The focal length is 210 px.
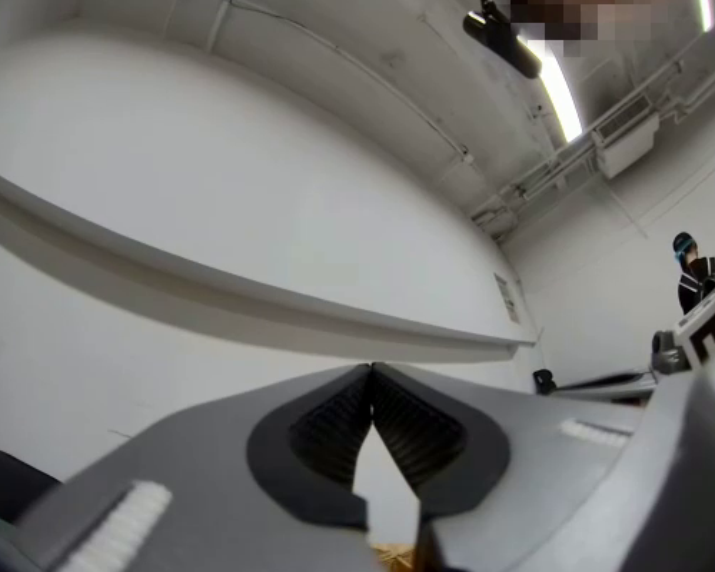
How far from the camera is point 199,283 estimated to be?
2.030 feet

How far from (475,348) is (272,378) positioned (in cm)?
143.8

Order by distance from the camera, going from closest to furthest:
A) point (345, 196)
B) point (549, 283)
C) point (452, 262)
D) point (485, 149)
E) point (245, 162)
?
point (245, 162)
point (345, 196)
point (452, 262)
point (485, 149)
point (549, 283)

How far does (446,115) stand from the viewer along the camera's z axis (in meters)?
1.529

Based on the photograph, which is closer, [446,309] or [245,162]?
[245,162]

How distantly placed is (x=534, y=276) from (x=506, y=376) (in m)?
1.583

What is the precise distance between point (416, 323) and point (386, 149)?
157.3 cm

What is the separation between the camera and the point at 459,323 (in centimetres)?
116.5

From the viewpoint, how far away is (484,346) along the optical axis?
1.582 m

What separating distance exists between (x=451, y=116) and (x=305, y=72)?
1.338 m

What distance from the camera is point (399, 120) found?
4.778 feet

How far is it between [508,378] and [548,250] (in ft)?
6.109

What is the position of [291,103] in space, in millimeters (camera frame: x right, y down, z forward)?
(-463, -1226, 1132)

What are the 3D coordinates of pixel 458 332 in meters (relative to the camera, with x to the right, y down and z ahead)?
(0.572, 0.274, 1.162)

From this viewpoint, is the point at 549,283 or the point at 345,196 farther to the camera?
the point at 549,283

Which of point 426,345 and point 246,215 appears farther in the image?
point 426,345

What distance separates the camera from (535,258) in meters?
2.407

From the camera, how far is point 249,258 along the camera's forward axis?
1.977 feet

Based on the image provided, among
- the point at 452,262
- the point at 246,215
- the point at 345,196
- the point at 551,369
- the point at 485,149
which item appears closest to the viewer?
the point at 246,215

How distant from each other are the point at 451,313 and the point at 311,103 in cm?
179.3

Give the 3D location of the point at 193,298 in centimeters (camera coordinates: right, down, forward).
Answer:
(-52.0, 4.9, 59.8)

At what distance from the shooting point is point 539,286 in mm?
2307

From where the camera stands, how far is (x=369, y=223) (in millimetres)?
1051
